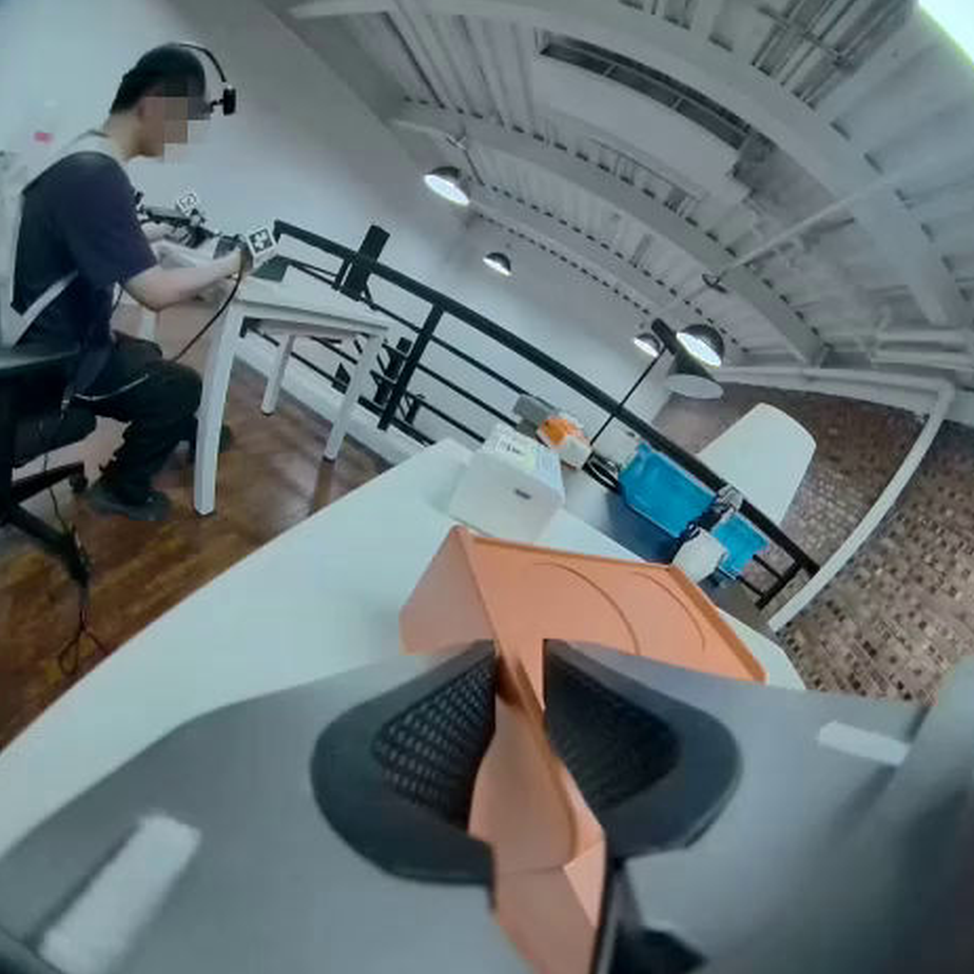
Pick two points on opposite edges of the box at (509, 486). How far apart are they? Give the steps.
Real size ≈ 9.2 cm
Opposite edges: (469, 466), (558, 510)
Size in pixels = sqrt((558 - 469)^2 + (510 - 466)^2) = 99 px
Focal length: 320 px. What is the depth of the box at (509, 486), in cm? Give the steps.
Depth = focal length * real size / size in pixels = 320 * 9.2 / 99 = 29.7 cm
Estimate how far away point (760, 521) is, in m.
1.475
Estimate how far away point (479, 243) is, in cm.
428.9
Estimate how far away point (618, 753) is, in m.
0.069
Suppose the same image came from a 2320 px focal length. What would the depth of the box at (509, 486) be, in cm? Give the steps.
Depth = focal length * real size / size in pixels = 2320 * 9.2 / 99 = 215.6 cm
